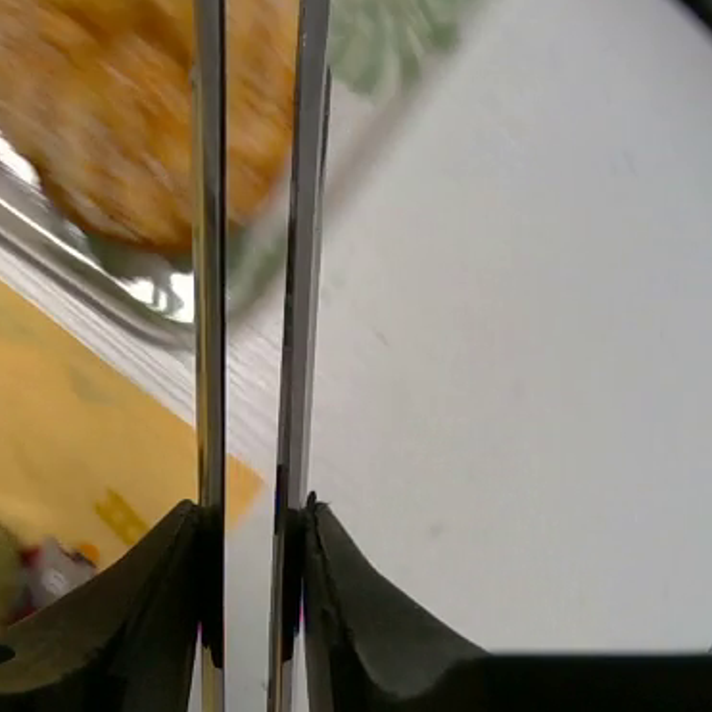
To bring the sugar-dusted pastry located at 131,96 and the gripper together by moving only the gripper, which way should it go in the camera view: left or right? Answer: left
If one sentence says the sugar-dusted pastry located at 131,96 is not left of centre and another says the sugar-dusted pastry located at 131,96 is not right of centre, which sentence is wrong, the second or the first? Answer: the first
